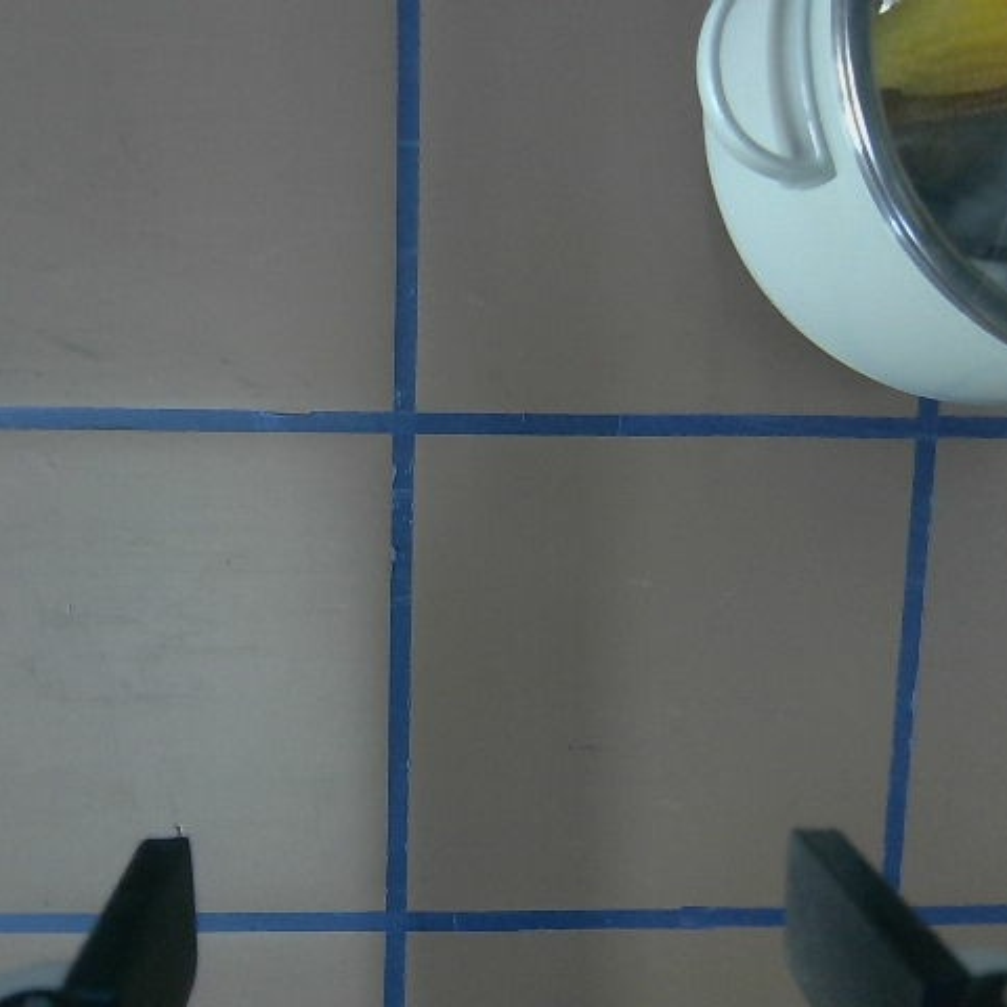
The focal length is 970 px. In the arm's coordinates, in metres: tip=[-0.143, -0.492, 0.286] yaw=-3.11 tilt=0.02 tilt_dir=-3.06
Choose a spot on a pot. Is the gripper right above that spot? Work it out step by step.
Pot: pixel (888, 137)
Where the gripper would land: (419, 567)
Offset right in the image ≈ 0.142 m
Offset up in the image ≈ 0.156 m
Image right, in the arm's axes = (cos(yaw), sin(yaw)) = (cos(-3.11), sin(-3.11)) = (-1.000, -0.032)
Image up, in the arm's axes = (-sin(yaw), cos(yaw)) = (0.032, -1.000)
Move = offset right × image right + offset up × image up = 0.142 × (-1.000, -0.032) + 0.156 × (0.032, -1.000) = (-0.137, -0.161) m
New position = tip + move = (-0.143, -0.492) + (-0.137, -0.161) = (-0.280, -0.653) m
Length of the move = √((-0.137)² + (-0.161)²) = 0.211 m
Lined up (within 0.02 m)? 0.211 ≥ 0.02, so no
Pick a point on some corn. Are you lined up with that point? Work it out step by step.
Corn: pixel (934, 47)
Where the gripper would land: (419, 567)
Offset right in the image ≈ 0.182 m
Offset up in the image ≈ 0.200 m
Image right, in the arm's axes = (cos(yaw), sin(yaw)) = (cos(-3.11), sin(-3.11)) = (-1.000, -0.032)
Image up, in the arm's axes = (-sin(yaw), cos(yaw)) = (0.032, -1.000)
Move = offset right × image right + offset up × image up = 0.182 × (-1.000, -0.032) + 0.200 × (0.032, -1.000) = (-0.176, -0.206) m
New position = tip + move = (-0.143, -0.492) + (-0.176, -0.206) = (-0.319, -0.698) m
Length of the move = √((-0.176)² + (-0.206)²) = 0.271 m
Lined up (within 0.02 m)? 0.271 ≥ 0.02, so no
